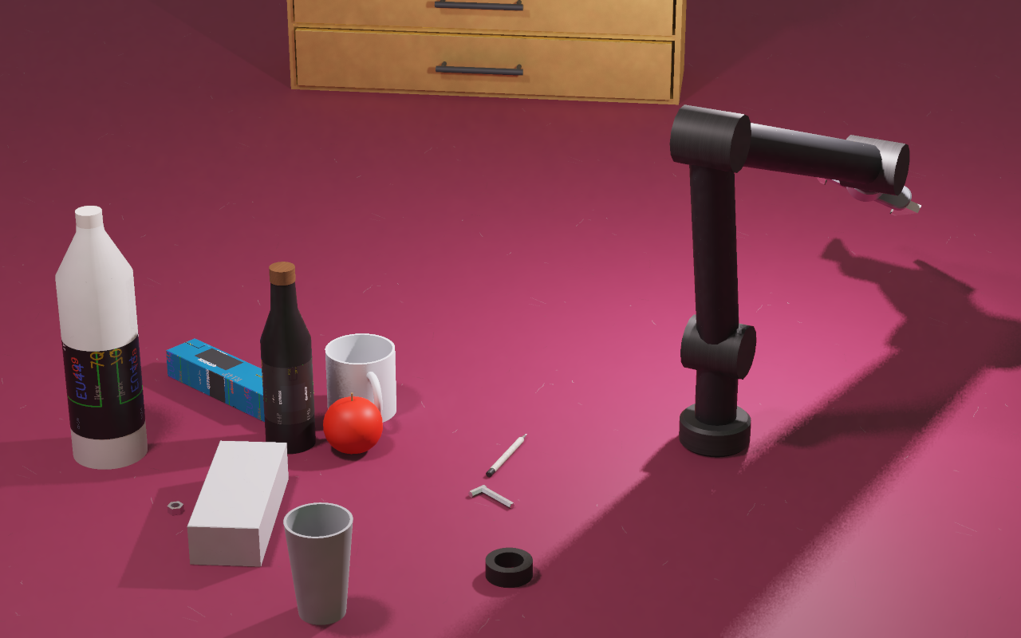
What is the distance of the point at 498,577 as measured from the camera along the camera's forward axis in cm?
228.9

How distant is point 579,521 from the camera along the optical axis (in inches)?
95.16

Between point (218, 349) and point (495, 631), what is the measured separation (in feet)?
2.245

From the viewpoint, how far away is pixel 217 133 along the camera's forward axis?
3542 mm

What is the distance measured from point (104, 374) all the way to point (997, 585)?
1.028 metres

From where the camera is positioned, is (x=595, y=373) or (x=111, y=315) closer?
(x=111, y=315)

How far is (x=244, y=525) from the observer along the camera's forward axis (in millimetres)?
2313

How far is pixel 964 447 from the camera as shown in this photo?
2.570 m

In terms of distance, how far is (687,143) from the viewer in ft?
7.695

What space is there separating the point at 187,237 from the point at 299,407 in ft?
2.271

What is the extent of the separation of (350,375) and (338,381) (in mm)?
21

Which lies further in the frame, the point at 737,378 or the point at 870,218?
the point at 870,218

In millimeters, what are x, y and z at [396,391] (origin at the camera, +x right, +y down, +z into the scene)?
(-141, 89, 2647)

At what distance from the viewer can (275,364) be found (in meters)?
2.509

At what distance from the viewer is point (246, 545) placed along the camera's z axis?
2319 millimetres

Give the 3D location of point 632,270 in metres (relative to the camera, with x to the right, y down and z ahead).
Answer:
(0.173, -0.068, 3.040)

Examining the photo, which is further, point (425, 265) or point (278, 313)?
point (425, 265)
